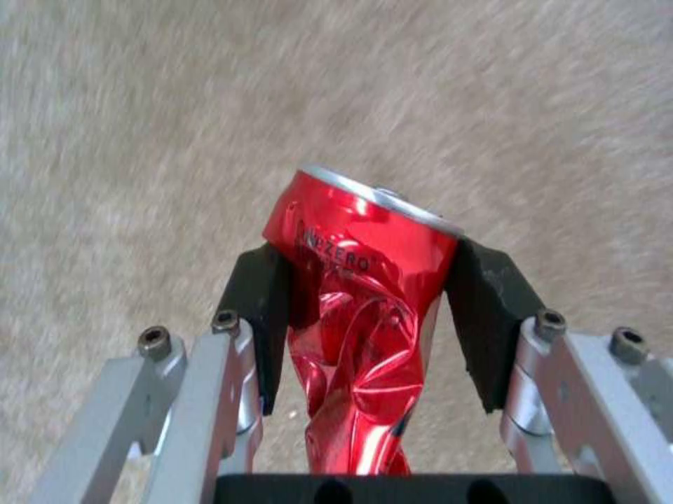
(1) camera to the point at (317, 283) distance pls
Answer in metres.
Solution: 0.104 metres.
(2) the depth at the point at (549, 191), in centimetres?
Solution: Roughly 29.2 centimetres from the viewpoint.
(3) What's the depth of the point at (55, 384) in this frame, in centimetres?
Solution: It's about 27.4 centimetres away.
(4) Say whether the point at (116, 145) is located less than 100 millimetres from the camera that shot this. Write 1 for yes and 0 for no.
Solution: 0
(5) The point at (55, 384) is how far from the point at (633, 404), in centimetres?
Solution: It comes to 35.7 centimetres.
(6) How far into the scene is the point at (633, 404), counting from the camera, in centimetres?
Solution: I'd say 6.1 centimetres.
